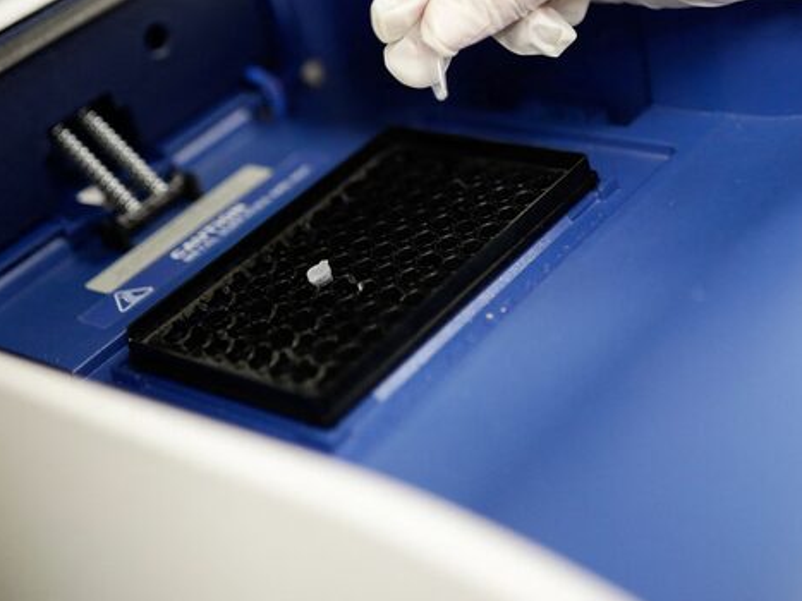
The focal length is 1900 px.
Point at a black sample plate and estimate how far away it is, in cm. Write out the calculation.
Position in the image: (375, 263)
Endpoints: (169, 376), (577, 153)
Size in pixels = sqrt((577 - 169)^2 + (376 - 153)^2) = 465 px
Actual size: about 12.5 cm
Distance from the camera = focal length * actual size / size in pixels = 1900 * 12.5 / 465 = 51.1 cm
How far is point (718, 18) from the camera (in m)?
0.553
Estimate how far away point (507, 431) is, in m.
0.455
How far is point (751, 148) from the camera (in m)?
0.540
